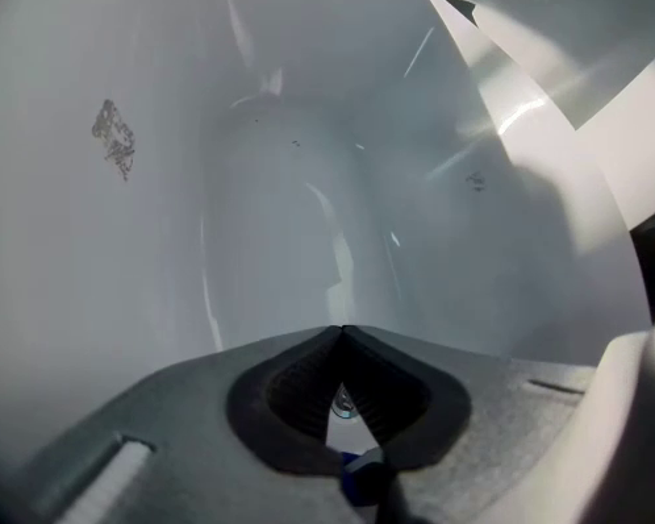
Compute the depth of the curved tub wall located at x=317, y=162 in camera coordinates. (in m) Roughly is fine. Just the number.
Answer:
0.45
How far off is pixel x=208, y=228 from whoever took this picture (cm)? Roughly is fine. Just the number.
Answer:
32
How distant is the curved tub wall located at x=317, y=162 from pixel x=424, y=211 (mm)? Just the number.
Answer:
281
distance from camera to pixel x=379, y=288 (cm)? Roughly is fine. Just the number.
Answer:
43
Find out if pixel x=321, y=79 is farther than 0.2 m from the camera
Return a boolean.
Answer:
true
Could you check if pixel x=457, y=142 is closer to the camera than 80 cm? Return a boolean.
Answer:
true
